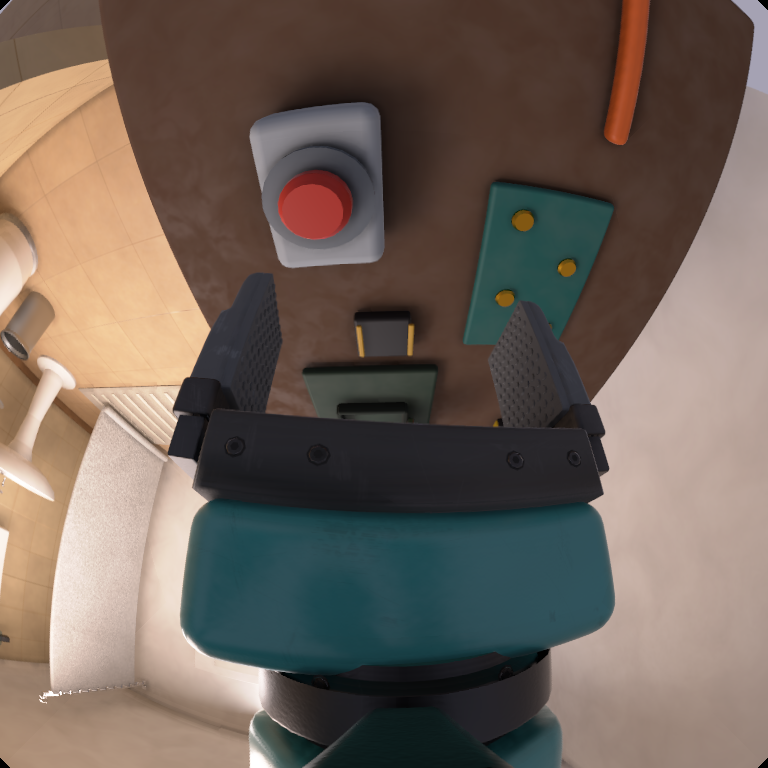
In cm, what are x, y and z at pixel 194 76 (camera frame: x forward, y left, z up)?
(13.4, 14.4, 23.4)

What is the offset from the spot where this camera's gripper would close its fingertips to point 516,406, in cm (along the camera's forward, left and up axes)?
(-1.2, -4.6, -3.5)

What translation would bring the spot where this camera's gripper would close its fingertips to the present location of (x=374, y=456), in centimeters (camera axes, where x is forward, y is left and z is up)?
(-6.4, 0.6, -4.1)

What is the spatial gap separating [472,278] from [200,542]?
12.62 inches

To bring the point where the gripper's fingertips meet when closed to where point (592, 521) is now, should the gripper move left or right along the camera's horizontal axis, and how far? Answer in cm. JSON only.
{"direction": "right", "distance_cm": 4.4}

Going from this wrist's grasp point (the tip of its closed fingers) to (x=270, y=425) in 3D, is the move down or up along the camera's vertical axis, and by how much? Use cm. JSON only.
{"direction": "down", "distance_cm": 3.5}

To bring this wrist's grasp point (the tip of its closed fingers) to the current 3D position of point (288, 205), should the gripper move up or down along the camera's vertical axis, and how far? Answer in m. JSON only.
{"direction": "up", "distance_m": 0.087}

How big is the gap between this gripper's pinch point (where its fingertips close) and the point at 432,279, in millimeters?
205

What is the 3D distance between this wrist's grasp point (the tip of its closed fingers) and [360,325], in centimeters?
21.6

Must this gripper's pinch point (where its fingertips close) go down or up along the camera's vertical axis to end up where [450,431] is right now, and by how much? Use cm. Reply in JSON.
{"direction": "down", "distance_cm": 3.7}

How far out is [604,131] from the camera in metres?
0.16

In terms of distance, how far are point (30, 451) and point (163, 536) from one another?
5.154ft

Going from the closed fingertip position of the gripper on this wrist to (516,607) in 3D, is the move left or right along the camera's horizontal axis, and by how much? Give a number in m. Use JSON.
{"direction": "right", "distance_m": 0.021}

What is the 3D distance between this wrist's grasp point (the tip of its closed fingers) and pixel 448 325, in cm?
24.9

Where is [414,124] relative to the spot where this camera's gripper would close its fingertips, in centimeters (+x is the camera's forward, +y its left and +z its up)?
(6.0, -1.9, 17.0)

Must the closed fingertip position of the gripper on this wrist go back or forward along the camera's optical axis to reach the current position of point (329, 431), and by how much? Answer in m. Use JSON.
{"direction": "back", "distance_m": 0.062}

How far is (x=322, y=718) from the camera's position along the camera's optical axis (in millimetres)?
31

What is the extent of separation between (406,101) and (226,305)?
0.912ft

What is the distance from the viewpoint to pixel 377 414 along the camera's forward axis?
0.49 metres

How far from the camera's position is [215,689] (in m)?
1.59
